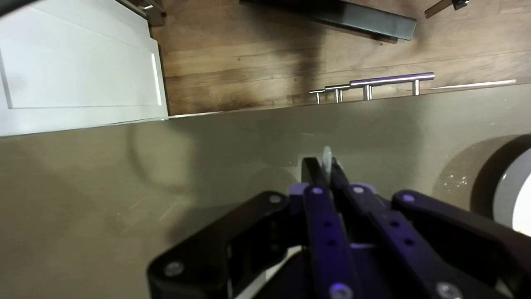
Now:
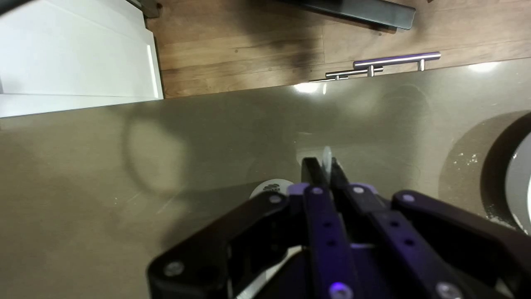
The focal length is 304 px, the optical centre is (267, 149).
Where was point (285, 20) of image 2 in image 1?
[287, 29]
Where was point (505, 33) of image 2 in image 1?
[506, 44]
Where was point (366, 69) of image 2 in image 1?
[362, 87]
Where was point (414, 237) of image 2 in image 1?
on the gripper
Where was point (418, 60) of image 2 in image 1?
[412, 81]
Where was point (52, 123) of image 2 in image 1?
[59, 141]
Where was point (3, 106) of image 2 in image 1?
[9, 119]
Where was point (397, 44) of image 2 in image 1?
[398, 54]
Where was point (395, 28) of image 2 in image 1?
[396, 38]
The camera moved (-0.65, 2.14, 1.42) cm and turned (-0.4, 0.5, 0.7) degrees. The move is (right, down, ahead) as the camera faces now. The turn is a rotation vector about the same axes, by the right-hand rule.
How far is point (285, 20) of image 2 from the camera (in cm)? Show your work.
Same point in image 1: (287, 29)
Lens distortion: small
Without the rotation = (287, 29) rotated by (0.4, -0.5, -0.7) degrees = (283, 26)
Shift in y = 26 - 20 = 6 px, too small to triangulate
Depth by eye ~ 120.7 cm
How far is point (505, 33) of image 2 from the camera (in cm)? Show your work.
Same point in image 1: (506, 44)
Lens distortion: small
Without the rotation = (506, 44) rotated by (0.4, -0.5, -0.7) degrees = (501, 39)
Shift in y = 39 - 33 = 6 px, too small to triangulate
Depth by eye ~ 120.9 cm
